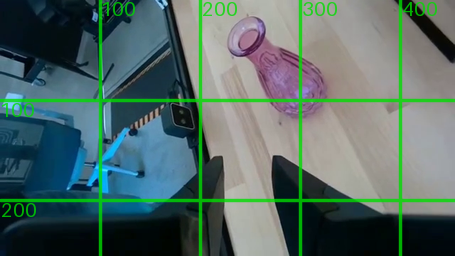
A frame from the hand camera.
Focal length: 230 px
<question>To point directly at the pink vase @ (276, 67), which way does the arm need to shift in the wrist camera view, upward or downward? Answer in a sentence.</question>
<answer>The gripper, to aim squarely at the pink vase @ (276, 67), must move in the image up.</answer>
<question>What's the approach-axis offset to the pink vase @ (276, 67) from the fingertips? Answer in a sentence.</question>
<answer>Depth-wise, along the approach, the pink vase @ (276, 67) lies in front of the fingers by 129 millimeters.</answer>
